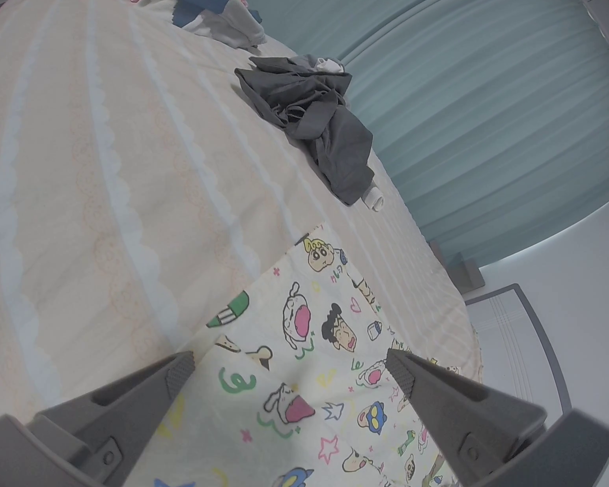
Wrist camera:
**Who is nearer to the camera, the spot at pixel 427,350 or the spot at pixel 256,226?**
The spot at pixel 256,226

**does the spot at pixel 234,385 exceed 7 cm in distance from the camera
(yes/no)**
Yes

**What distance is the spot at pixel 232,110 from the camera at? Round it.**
24 cm

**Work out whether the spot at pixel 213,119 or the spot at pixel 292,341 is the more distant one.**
The spot at pixel 213,119

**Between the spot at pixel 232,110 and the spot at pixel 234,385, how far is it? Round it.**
31 cm

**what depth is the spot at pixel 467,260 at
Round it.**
135 cm

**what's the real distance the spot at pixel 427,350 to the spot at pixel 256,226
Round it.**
48 cm

